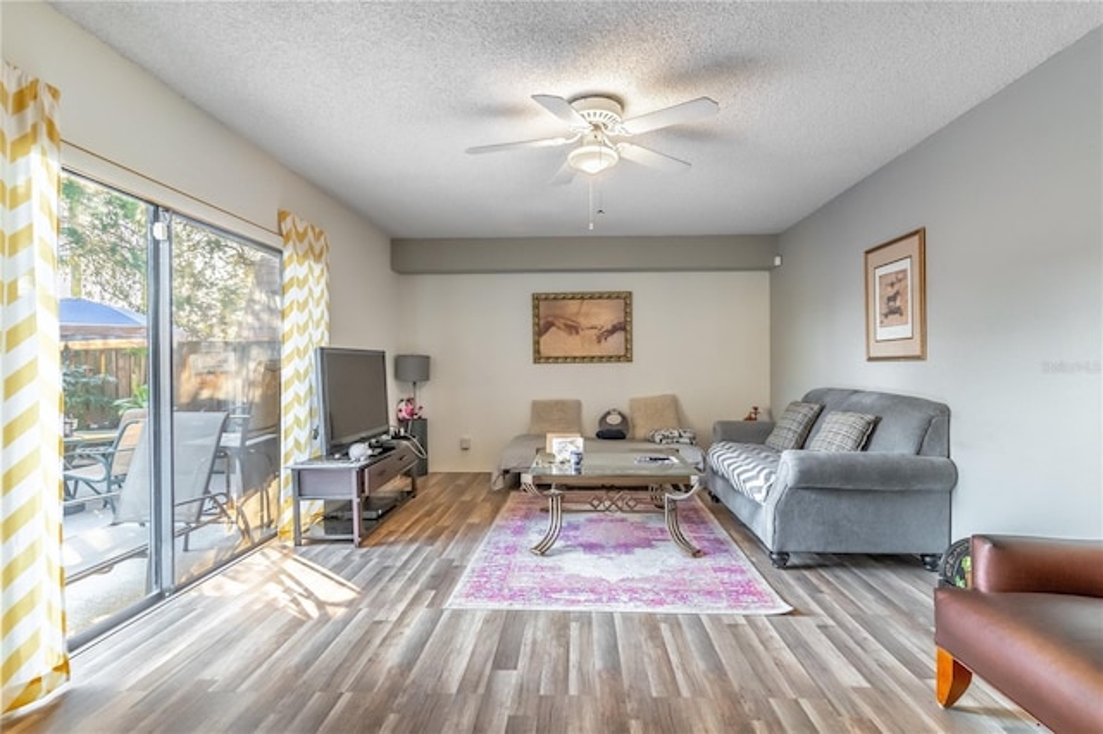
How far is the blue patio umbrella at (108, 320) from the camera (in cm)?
230.1
